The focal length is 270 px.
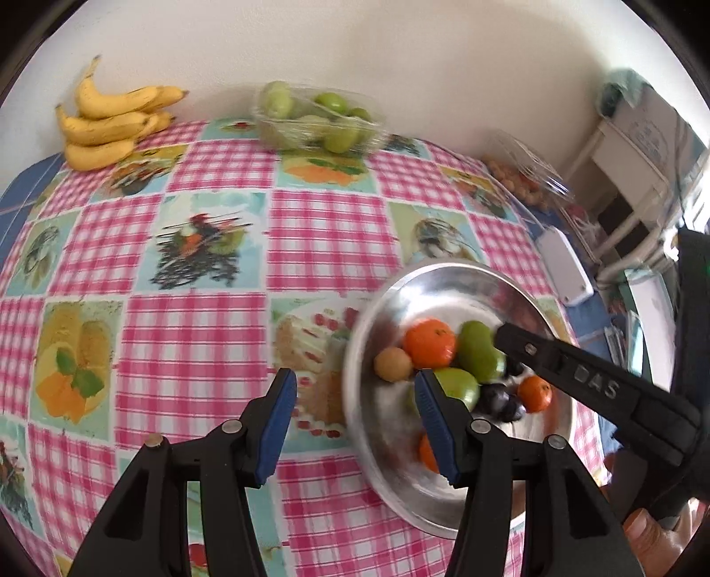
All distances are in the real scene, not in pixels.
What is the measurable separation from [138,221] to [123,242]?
2.8cm

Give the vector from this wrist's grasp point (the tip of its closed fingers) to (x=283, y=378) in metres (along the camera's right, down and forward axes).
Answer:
(-0.029, -0.005, -0.023)

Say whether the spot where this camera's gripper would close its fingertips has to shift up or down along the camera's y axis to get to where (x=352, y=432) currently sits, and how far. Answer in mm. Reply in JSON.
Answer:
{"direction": "down", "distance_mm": 38}

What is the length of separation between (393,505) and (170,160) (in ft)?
1.37

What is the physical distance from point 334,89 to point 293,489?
1.603 ft

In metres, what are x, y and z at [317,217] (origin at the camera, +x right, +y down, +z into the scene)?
(-0.036, -0.087, 0.257)

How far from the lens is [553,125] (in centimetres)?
36.9

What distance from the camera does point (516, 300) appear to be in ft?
0.80

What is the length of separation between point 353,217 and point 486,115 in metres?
0.38

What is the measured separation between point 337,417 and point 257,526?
0.10 metres

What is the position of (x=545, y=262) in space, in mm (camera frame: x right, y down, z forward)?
(294, -65, 339)

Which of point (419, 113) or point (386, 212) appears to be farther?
point (419, 113)

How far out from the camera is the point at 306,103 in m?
0.27

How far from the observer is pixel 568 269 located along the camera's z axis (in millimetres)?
301

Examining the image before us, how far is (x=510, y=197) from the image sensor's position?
15.49 inches

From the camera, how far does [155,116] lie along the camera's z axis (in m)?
0.24

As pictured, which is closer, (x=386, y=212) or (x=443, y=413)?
(x=443, y=413)

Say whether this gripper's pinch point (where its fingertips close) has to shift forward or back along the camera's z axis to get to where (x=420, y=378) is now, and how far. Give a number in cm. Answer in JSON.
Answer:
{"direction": "back", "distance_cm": 1.9}

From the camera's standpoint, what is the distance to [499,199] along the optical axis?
1.264 feet

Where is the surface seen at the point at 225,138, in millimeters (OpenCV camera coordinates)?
(-181, -235, 300)

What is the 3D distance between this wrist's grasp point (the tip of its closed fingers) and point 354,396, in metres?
0.03

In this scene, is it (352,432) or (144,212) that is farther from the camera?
(144,212)

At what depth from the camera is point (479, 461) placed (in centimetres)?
6.1

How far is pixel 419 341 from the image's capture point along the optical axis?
0.623 feet

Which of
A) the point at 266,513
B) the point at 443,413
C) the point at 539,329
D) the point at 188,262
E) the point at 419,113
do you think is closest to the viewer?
the point at 443,413

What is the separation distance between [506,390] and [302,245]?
0.22m

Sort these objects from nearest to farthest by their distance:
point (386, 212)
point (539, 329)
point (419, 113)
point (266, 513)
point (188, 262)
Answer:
point (266, 513) → point (188, 262) → point (539, 329) → point (386, 212) → point (419, 113)
